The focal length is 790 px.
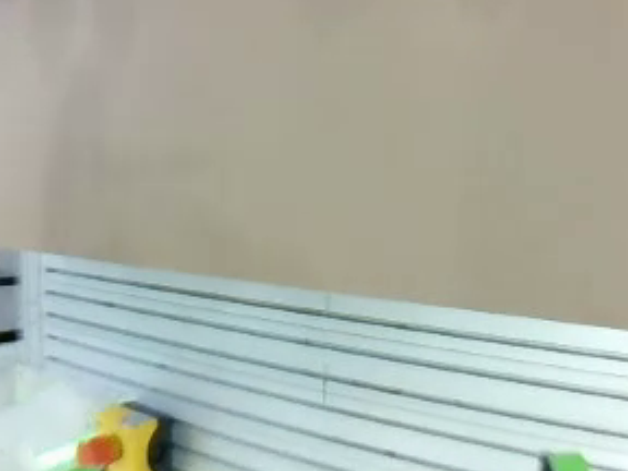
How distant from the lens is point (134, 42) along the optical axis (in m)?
0.668

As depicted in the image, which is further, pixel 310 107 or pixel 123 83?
pixel 123 83

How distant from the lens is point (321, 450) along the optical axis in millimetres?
751

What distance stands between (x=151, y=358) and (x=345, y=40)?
49.6 cm

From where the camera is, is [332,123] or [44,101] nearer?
[332,123]

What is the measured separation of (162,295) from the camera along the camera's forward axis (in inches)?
34.47

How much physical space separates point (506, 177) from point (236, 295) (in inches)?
15.62

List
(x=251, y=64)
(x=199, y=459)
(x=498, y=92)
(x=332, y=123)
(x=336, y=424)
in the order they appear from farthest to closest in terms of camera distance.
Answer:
(x=199, y=459)
(x=336, y=424)
(x=251, y=64)
(x=332, y=123)
(x=498, y=92)

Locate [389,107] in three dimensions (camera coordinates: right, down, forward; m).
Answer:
(0.050, -0.084, 0.520)

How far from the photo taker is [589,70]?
17.13 inches

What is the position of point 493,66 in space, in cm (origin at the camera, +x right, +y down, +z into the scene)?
(11.0, -10.4, 47.1)

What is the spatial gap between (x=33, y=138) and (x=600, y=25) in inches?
22.22

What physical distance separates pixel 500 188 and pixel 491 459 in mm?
274

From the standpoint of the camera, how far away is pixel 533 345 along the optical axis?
0.613 metres

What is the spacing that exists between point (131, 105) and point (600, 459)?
0.489m

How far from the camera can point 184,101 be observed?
635 millimetres

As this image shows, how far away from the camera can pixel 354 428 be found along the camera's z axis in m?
0.725

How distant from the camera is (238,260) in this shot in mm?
611

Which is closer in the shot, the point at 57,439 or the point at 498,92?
the point at 498,92

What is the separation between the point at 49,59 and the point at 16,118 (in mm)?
84

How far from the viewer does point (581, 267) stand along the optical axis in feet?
1.467

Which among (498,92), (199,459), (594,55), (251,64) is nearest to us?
(594,55)

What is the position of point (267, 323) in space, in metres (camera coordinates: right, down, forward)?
(-0.046, 0.087, 0.781)
